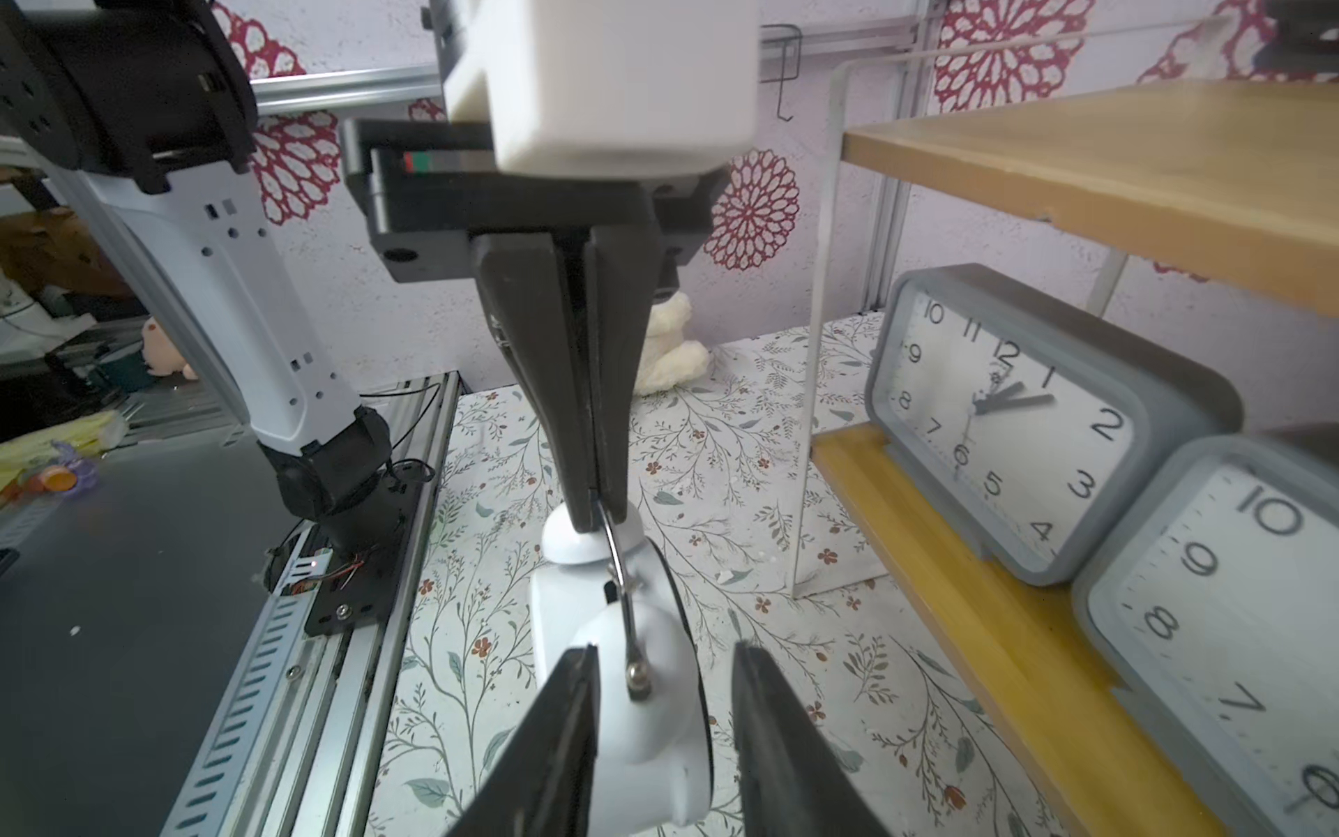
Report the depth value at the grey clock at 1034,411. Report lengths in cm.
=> 21 centimetres, roughly.
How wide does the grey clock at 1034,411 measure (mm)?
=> Something like 147 millimetres.
